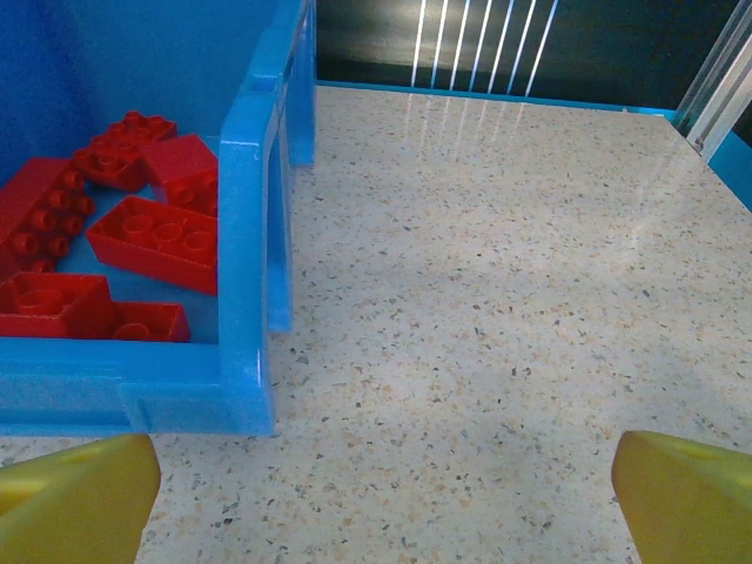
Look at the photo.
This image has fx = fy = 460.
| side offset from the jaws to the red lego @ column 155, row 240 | left 10 cm |
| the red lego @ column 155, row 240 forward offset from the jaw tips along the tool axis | 13 cm |
